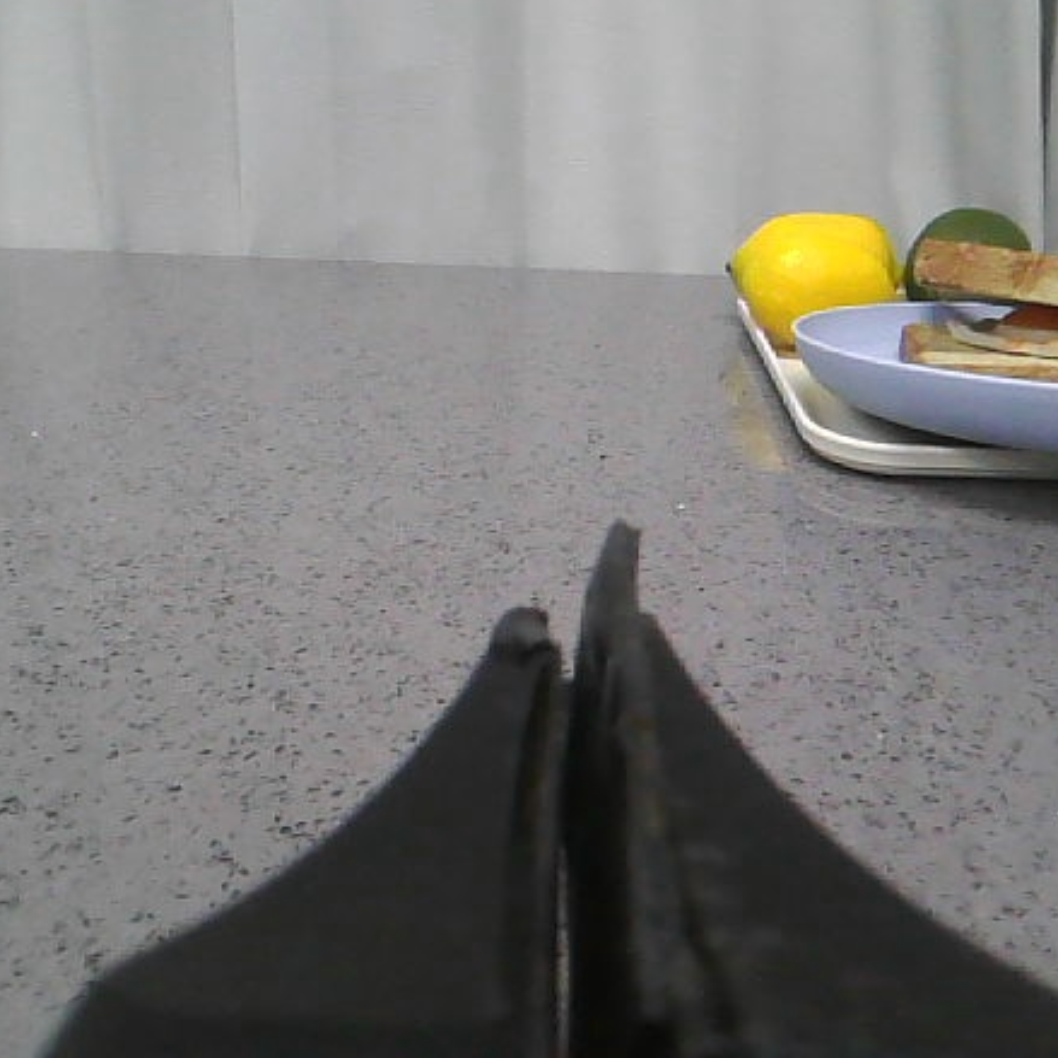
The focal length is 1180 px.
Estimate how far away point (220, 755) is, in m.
0.274
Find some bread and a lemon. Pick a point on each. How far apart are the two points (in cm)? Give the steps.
Bread: at (950, 268), depth ≈ 47.1 cm
Lemon: at (806, 263), depth ≈ 58.9 cm
Gap across the image ≈ 4.0 cm
Depth gap = 58.9 − 47.1 = 11.8 cm
Distance = √(gap across the image² + depth gap²) = √(4.0² + 11.8²) = 12.5 cm
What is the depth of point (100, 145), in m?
0.743
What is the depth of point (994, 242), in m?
0.619
